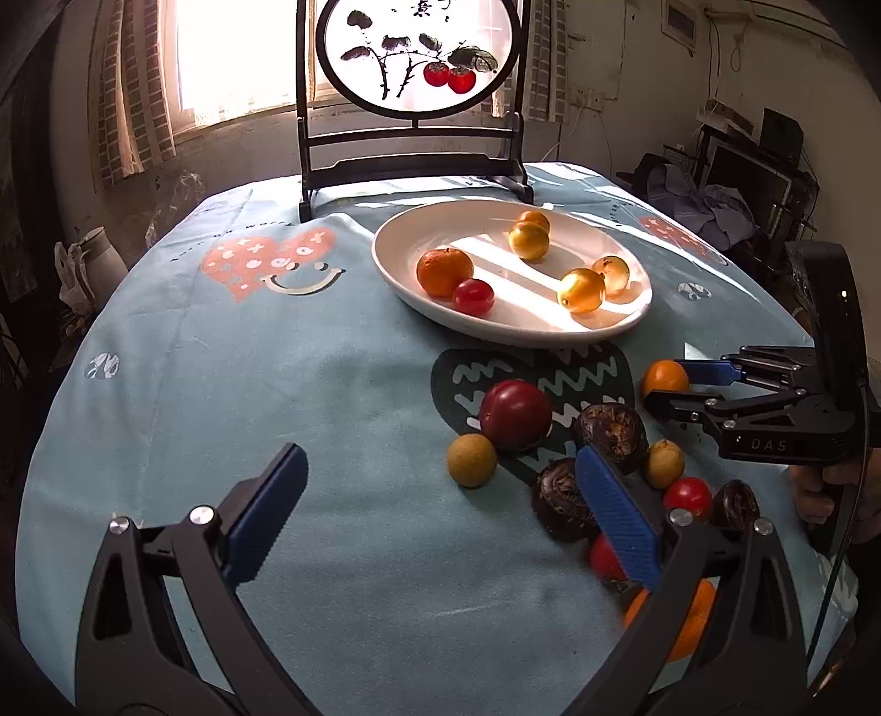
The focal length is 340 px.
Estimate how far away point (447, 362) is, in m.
0.222
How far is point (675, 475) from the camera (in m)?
0.143
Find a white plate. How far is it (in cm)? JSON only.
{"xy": [527, 316], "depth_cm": 25.7}
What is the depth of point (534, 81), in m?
0.771
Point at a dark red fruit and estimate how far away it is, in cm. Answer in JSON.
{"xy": [435, 73], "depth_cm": 38.2}
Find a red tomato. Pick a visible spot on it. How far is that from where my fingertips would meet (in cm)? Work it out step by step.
Where the fingertips would meet: at (440, 437), depth ≈ 13.1 cm
Red tomato: at (515, 411), depth ≈ 16.2 cm
Forward = object depth - fingertip depth = 16.2 - 13.1 = 3.1 cm
Right of the fingertips ≈ 3.7 cm
Down from the fingertips ≈ -0.4 cm
Straight-line distance = √(forward² + right² + down²) = √(3.1² + 3.7² + (-0.4)²) = 4.8 cm
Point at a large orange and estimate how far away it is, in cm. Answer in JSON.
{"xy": [665, 374], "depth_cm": 18.8}
